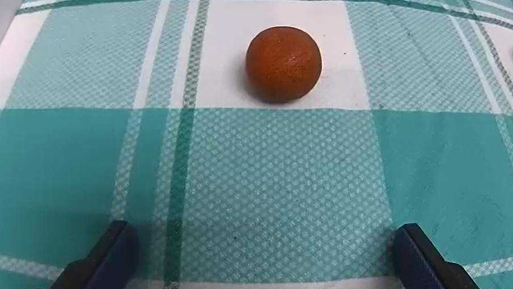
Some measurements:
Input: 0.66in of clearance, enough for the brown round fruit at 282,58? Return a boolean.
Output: False
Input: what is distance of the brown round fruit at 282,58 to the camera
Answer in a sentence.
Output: From the look of it, the brown round fruit at 282,58 is 5.2in from the camera.
